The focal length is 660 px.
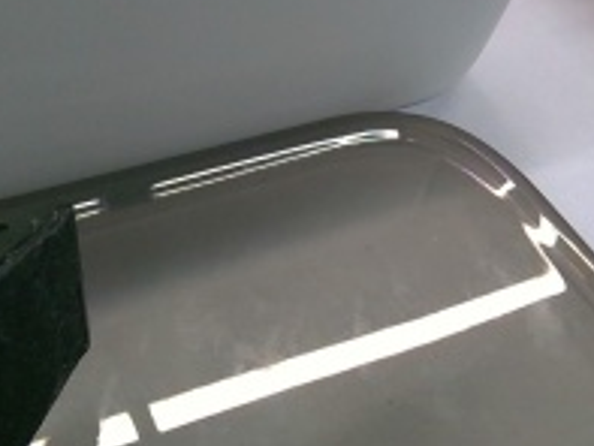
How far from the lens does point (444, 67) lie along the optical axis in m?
0.176

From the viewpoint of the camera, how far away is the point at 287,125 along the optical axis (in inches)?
6.29

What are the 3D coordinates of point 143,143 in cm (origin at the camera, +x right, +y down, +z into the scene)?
(-3.2, -1.7, 13.9)

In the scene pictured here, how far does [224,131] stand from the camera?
0.149 meters

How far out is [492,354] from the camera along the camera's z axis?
0.448 ft

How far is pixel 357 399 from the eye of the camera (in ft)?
0.414

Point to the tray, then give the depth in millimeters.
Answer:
(324, 429), 122 millimeters

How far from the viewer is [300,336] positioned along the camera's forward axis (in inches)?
5.22

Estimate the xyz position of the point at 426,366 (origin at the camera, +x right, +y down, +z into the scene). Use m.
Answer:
(0.027, 0.029, 0.132)

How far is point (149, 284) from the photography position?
5.26 inches

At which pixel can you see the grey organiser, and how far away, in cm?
[113,22], 11.2 cm

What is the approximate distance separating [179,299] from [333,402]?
0.037 m

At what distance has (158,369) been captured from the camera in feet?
0.406

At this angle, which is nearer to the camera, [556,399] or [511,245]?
[556,399]

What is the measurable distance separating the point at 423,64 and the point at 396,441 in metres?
0.095

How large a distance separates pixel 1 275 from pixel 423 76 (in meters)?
0.129

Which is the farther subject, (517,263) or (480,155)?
(480,155)

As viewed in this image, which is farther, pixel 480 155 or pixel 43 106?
pixel 480 155

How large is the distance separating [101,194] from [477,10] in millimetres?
101
